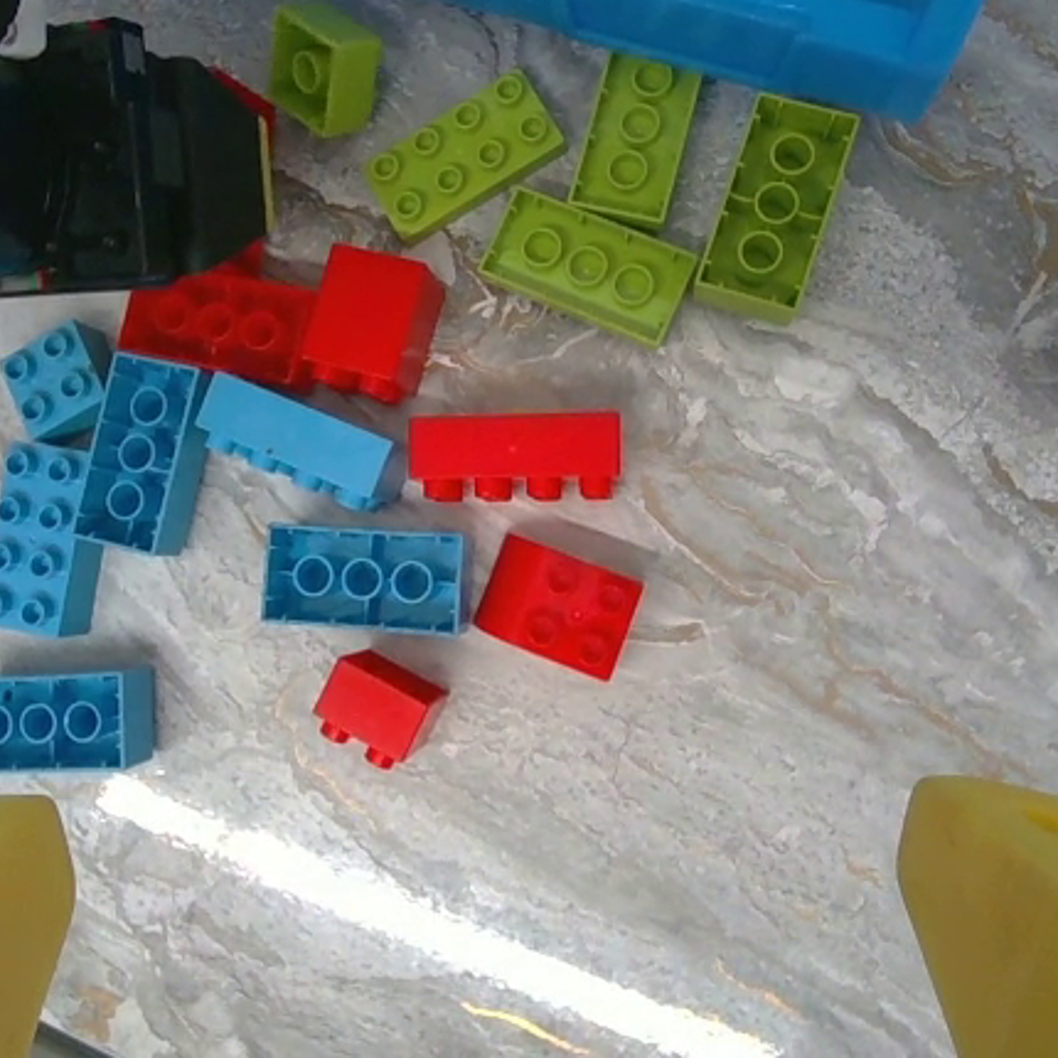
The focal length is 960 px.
[request] From where this photo was taken, how far away is the green brick seen at column 483, row 146? Use a full sentence.
[reply] The green brick seen at column 483, row 146 is at a depth of 0.318 meters.
[request] Estimate the physical length of the green brick seen at column 483, row 146 from the picture. Use a full sentence.
[reply] The span of the green brick seen at column 483, row 146 along its longest direction is 0.063 meters.
